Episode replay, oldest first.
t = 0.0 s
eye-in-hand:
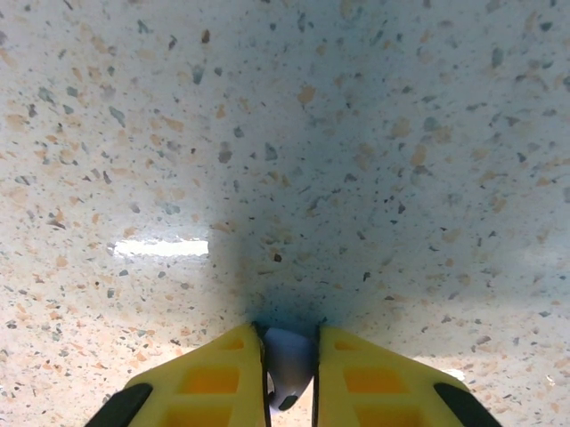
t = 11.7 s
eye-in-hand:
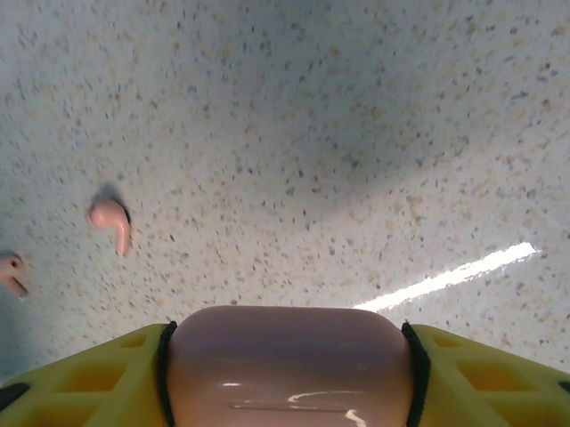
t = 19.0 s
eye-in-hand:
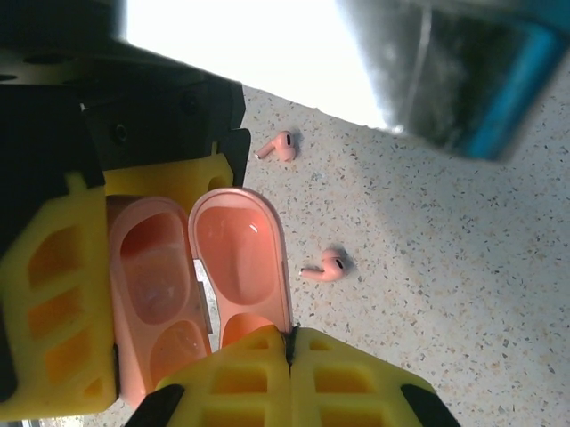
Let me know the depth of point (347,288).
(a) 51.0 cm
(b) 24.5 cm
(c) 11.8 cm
b
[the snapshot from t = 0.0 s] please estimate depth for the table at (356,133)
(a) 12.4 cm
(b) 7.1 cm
b
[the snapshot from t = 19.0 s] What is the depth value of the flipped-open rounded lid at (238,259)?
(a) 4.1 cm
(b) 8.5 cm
b
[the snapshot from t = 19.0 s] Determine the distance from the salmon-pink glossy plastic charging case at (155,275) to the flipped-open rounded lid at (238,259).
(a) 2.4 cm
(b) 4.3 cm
a
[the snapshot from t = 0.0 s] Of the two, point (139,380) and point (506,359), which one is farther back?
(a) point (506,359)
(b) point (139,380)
a
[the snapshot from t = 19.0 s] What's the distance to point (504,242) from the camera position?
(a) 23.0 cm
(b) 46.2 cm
a
